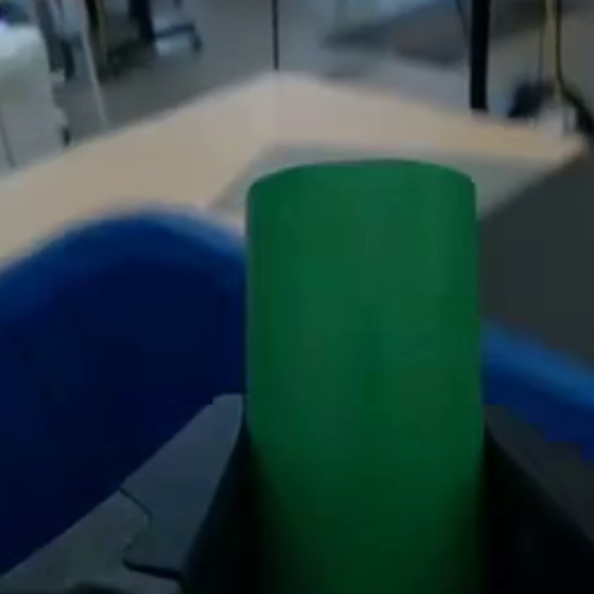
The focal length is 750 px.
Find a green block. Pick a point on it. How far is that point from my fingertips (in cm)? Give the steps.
Where the fingertips would meet: pixel (364, 434), depth ≈ 10.9 cm
Green block: pixel (361, 396), depth ≈ 9.1 cm
Ahead = object depth - fingertip depth = 9.1 - 10.9 = -1.8 cm
Right of the fingertips ≈ -0.2 cm
Down from the fingertips ≈ -0.8 cm
Distance = √(ahead² + right² + down²) = √((-1.8)² + (-0.2)² + (-0.8)²) = 2.0 cm
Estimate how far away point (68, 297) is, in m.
0.342
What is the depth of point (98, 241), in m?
0.348
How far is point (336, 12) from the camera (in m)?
4.383
